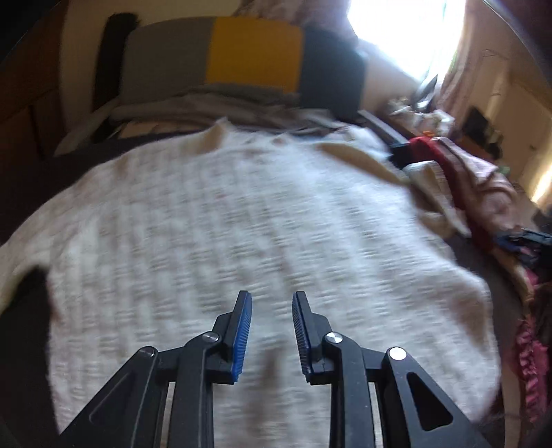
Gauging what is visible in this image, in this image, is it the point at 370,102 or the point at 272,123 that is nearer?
the point at 272,123

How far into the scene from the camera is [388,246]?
7.80 inches

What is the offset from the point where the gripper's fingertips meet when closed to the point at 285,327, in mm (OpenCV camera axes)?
(9, 25, 5)

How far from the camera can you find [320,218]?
209mm

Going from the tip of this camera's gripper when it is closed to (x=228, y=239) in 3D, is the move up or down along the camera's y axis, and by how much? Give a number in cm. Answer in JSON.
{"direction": "up", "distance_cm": 3.4}

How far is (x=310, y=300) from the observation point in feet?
0.492

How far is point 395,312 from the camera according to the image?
15.0 centimetres

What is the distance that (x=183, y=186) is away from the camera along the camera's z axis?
8.30 inches

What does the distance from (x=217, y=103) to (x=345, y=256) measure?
0.696 m

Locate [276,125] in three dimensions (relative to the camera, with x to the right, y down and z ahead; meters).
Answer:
(0.014, -0.368, 0.624)

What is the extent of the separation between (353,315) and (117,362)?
17.4cm

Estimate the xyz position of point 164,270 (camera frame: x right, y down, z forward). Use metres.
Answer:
(-0.083, 0.025, 0.147)

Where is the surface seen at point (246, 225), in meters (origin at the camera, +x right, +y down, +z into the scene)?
(-0.024, -0.012, 0.188)

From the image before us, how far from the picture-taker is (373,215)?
0.229 m

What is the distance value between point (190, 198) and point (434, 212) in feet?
1.104

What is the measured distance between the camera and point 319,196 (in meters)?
0.233

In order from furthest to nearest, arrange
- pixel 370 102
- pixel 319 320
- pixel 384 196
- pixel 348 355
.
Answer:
pixel 370 102
pixel 384 196
pixel 319 320
pixel 348 355

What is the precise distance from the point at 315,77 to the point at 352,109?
253mm

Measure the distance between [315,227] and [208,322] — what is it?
0.127 m

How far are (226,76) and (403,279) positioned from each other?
0.901 metres

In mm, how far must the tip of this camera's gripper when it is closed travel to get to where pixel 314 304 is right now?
38

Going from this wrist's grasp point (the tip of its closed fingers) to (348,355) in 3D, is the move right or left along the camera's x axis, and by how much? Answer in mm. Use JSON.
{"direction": "right", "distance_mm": 28}

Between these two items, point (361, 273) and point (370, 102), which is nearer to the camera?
point (361, 273)

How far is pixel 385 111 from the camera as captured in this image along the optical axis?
3.637ft

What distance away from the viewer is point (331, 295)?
0.508ft

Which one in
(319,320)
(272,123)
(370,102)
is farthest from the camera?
(370,102)

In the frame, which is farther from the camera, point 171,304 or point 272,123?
point 272,123
